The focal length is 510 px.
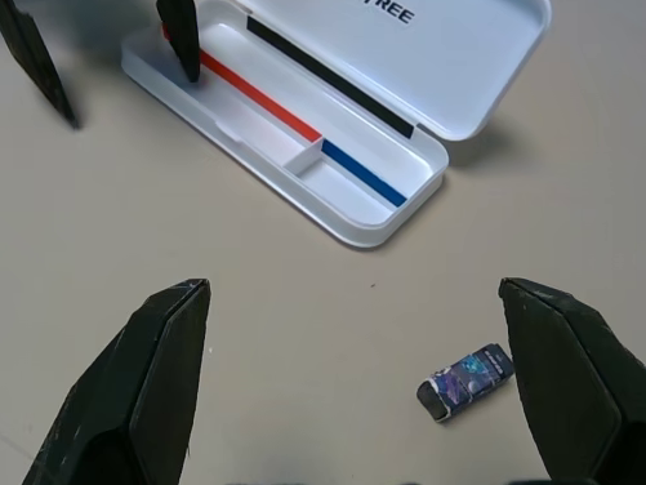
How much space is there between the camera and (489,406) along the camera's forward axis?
0.226 m

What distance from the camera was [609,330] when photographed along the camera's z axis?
0.090 m

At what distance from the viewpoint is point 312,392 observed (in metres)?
0.216

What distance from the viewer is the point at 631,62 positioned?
42.2 cm

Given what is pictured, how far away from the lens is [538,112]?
0.359m

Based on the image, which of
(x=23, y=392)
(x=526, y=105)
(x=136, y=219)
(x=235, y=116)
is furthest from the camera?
(x=526, y=105)

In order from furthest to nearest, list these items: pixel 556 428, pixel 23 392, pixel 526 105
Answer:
pixel 526 105
pixel 23 392
pixel 556 428

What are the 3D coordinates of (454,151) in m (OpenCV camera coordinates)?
(0.082, -0.056, 0.321)

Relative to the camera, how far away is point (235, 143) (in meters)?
0.274

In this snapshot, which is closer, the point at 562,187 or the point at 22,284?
the point at 22,284

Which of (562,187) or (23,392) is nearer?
(23,392)

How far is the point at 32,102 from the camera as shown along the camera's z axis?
0.914 feet

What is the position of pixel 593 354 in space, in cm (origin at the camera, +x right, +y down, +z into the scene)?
(4.6, 1.9, 8.5)

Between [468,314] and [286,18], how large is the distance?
20.8cm

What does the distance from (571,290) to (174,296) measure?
23.6 centimetres

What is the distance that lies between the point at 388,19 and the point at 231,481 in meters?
0.250

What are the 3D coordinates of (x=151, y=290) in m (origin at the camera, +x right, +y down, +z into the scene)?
(-0.077, 0.022, 0.227)

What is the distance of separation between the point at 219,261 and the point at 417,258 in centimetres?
10.2

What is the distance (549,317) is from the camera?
3.82 inches

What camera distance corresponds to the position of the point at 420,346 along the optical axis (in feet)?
0.781

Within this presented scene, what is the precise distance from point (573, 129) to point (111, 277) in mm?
312

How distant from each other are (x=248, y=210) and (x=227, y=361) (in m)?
0.082

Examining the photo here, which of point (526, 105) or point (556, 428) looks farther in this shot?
point (526, 105)
